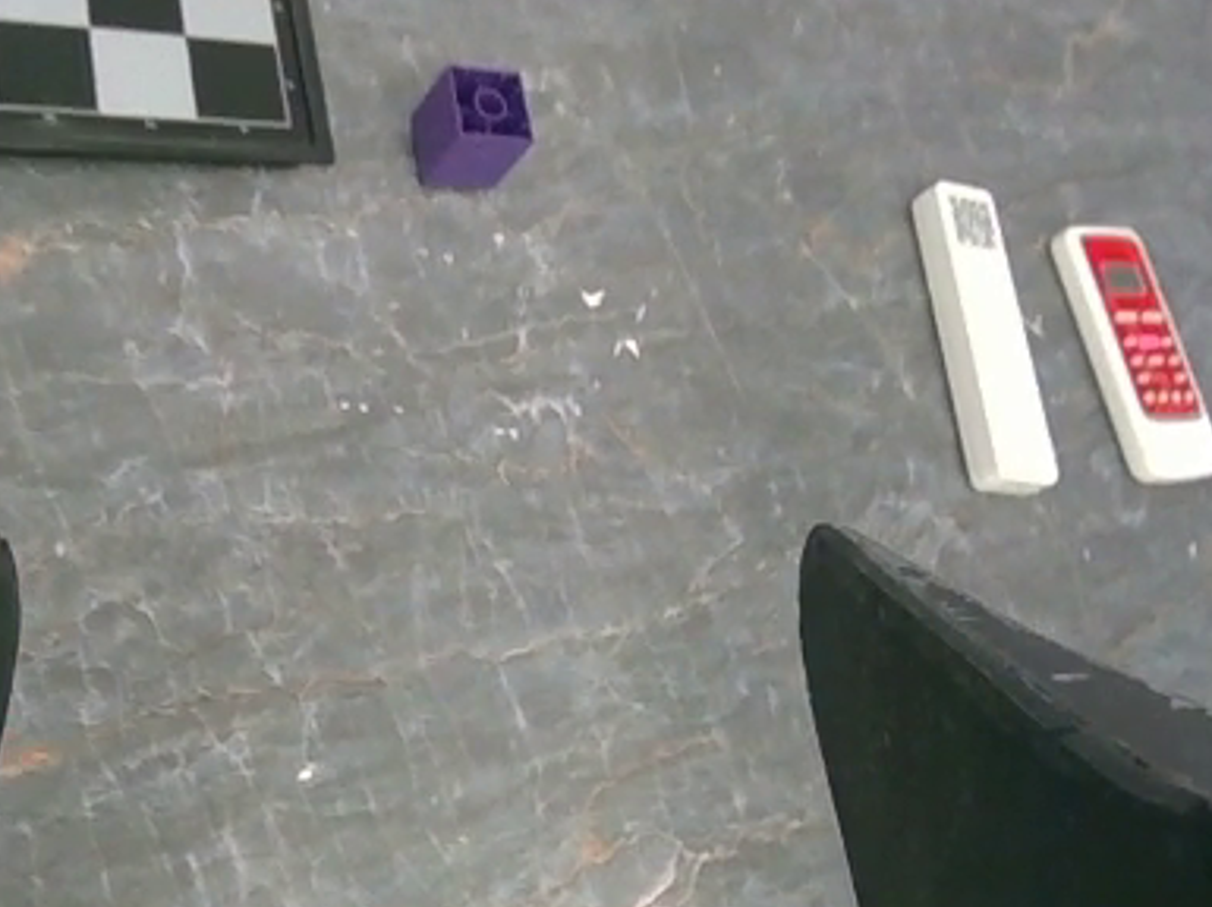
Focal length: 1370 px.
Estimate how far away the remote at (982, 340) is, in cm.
64.8
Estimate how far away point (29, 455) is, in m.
0.441
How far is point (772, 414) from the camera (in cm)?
57.3
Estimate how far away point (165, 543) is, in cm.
44.8
